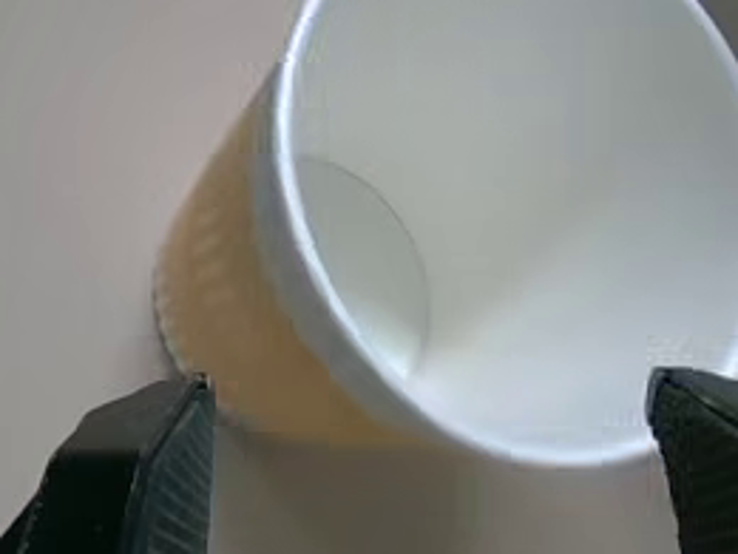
(1) How far would I have to move to get from point (591, 69) to the loose cup near (515, 180) in a straight line in cm? Answer in JSON.
Solution: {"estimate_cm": 2.7}
(2) Tell me which of point (591, 69) and point (114, 38) is more distant from the lens. Answer in JSON.
Solution: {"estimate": "point (114, 38)"}
(3) Assess if point (736, 470) is at a larger distance from the camera than the loose cup near (515, 180). Answer in JSON.
Solution: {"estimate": false}
(4) Which of point (648, 308) and point (163, 305) is at the front, depth-wise? Answer in JSON.
Solution: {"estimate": "point (648, 308)"}
(5) Point (191, 157): more than 10 centimetres from the lens or not? Answer in JSON.
Solution: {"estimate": true}
